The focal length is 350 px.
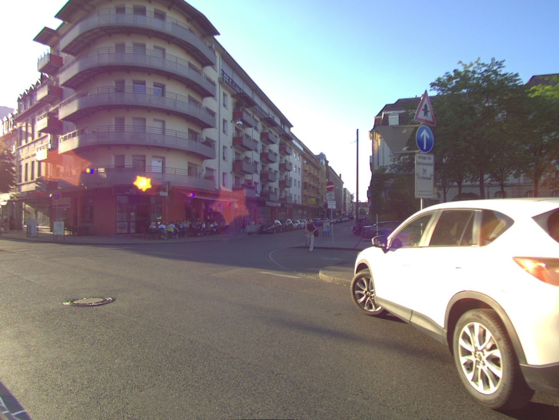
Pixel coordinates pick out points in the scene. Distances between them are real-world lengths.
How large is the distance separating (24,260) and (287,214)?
5366 centimetres

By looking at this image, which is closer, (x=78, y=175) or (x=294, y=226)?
(x=78, y=175)

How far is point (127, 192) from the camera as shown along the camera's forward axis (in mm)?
25279

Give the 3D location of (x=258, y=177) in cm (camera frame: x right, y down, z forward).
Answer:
(-301, -436, 4801)

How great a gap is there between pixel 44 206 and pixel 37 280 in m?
34.4

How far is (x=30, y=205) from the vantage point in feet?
129

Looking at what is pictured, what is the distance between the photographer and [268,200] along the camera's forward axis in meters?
48.2

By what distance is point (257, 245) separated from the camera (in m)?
21.9

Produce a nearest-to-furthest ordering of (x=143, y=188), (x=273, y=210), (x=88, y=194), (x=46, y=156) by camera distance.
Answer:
(x=143, y=188) → (x=88, y=194) → (x=46, y=156) → (x=273, y=210)

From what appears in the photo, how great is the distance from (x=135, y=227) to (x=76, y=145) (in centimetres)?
749

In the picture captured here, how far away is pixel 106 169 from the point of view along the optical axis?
1033 inches

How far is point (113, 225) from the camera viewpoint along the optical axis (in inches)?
1033

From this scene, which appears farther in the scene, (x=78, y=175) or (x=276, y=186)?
(x=276, y=186)

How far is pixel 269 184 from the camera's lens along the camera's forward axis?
5316 centimetres

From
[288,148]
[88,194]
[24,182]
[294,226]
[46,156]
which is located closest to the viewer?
[88,194]

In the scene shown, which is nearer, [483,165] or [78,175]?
[483,165]

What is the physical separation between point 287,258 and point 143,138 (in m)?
16.3

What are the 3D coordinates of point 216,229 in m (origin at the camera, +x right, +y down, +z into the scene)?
(-6.12, 1.83, 33.55)

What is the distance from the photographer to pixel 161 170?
1010 inches

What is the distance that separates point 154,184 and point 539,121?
33.0 meters

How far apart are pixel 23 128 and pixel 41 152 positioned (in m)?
7.52

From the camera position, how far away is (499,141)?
25857 millimetres

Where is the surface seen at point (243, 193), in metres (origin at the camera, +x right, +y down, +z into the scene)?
(-4.05, -1.82, 38.64)
